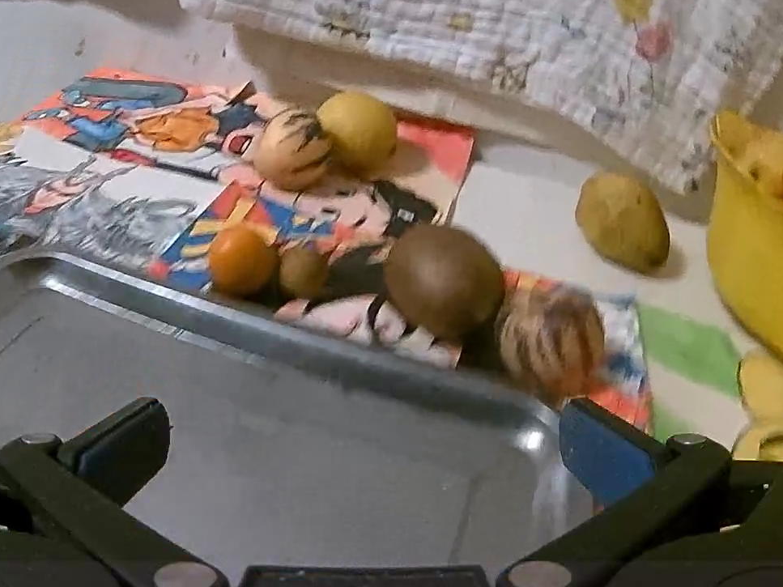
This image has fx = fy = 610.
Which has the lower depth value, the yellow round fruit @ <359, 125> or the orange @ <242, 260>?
Looks like the orange.
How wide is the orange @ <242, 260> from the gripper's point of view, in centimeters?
I'd put it at 3.4 centimetres.
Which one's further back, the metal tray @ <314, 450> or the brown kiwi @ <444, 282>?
My answer is the brown kiwi.
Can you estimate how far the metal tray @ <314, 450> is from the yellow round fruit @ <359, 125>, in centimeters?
Around 25.5 centimetres, point to point.
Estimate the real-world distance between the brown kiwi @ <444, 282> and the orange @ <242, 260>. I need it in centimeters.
About 9.9 centimetres apart.
